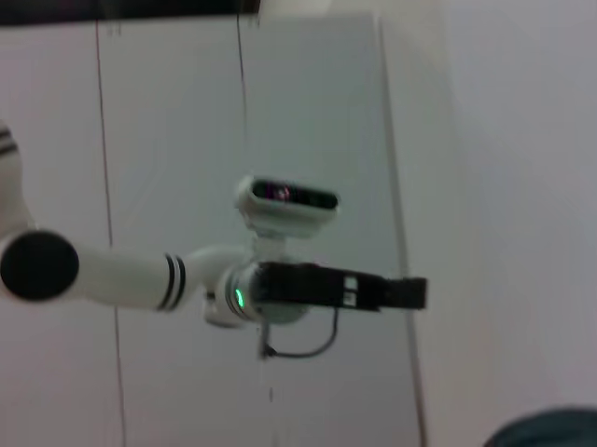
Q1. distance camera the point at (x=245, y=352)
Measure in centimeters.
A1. approx. 138.7cm

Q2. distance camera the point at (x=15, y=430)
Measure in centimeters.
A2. approx. 136.4cm

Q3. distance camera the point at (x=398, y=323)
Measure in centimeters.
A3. approx. 138.7cm

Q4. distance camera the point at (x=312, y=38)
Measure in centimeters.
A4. approx. 141.7cm

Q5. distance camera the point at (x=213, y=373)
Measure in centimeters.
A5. approx. 138.3cm

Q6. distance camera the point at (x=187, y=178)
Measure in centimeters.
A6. approx. 140.6cm

